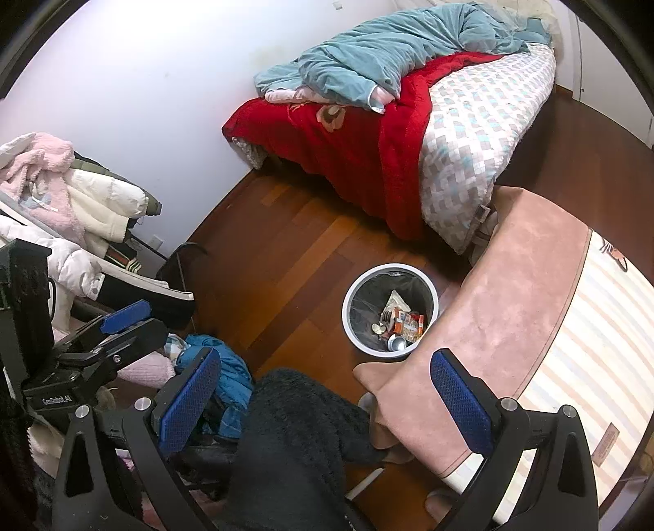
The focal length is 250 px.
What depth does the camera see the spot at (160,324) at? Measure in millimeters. 130 mm.
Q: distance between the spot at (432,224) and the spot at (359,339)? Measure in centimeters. ~42.6 cm
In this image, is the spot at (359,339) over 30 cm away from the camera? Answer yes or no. yes
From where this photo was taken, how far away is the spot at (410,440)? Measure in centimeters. I'd estimate 32.5 cm.
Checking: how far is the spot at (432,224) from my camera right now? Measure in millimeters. That's 737 mm.
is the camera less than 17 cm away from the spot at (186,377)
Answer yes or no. yes
